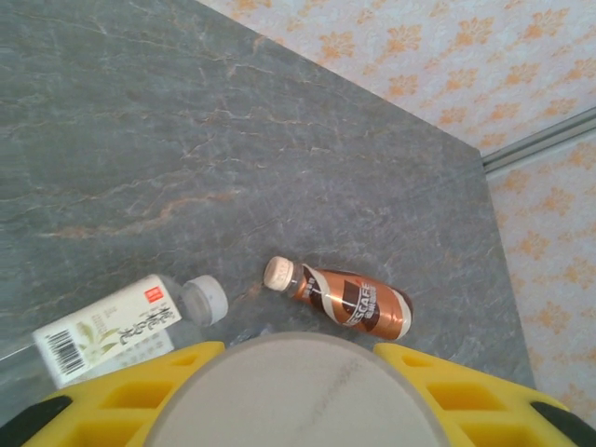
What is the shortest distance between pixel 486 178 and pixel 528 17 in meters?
0.39

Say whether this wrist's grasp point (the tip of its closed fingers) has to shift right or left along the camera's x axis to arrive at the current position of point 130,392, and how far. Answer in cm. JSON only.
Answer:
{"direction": "left", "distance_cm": 3.3}

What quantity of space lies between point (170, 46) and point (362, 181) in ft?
0.96

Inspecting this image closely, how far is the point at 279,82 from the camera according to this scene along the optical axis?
47.9 cm

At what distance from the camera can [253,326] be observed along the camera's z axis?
352 millimetres

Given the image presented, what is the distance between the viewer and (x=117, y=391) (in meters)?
0.07

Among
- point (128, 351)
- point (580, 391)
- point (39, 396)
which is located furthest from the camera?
point (580, 391)

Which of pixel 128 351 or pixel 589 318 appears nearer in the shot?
pixel 128 351

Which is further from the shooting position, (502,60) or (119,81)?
(502,60)

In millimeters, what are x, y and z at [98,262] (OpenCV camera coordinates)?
(-155, 30, 290)

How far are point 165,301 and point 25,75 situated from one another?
223mm

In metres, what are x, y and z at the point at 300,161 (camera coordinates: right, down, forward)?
(0.009, -0.078, 0.457)

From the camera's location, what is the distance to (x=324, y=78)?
0.54 metres

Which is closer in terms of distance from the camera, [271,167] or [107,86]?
[107,86]

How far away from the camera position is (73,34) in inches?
13.15

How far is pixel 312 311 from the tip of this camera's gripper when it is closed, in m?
0.31

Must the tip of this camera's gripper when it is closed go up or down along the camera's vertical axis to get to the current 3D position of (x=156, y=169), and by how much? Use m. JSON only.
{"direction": "up", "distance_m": 0.087}

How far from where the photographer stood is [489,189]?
759mm

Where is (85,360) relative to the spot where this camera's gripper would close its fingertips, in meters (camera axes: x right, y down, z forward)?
(-0.129, 0.049, 0.129)

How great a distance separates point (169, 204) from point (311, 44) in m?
0.33

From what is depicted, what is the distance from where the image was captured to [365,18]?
1.572ft

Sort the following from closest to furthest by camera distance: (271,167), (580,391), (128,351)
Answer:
(128,351) → (271,167) → (580,391)

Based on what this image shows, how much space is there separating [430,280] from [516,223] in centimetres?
35.0

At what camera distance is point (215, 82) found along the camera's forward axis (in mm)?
416

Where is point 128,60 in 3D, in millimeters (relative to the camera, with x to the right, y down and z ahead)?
(-163, -162, 359)

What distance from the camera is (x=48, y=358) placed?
21.3cm

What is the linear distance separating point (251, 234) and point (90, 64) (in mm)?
219
